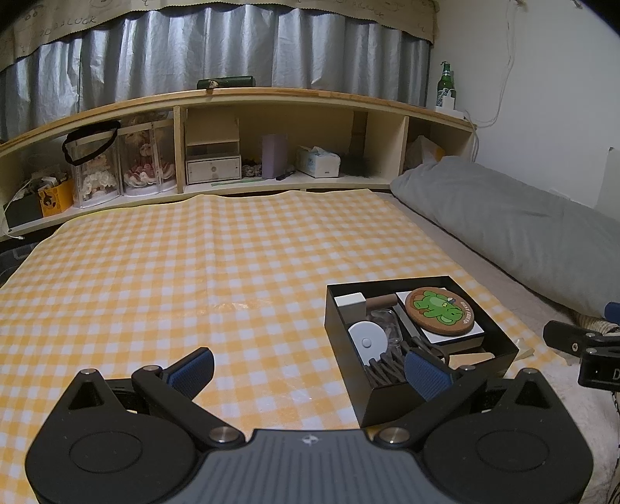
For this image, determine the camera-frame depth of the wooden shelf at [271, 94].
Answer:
approximately 63.5 centimeters
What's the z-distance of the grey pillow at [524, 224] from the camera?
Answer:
approximately 52.6 centimeters
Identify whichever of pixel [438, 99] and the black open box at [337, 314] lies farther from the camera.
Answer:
pixel [438, 99]
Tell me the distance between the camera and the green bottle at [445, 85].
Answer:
approximately 87.2 centimeters
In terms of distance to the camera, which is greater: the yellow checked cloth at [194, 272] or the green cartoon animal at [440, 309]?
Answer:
the yellow checked cloth
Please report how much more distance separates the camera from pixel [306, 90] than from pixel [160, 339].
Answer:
approximately 31.2 centimeters
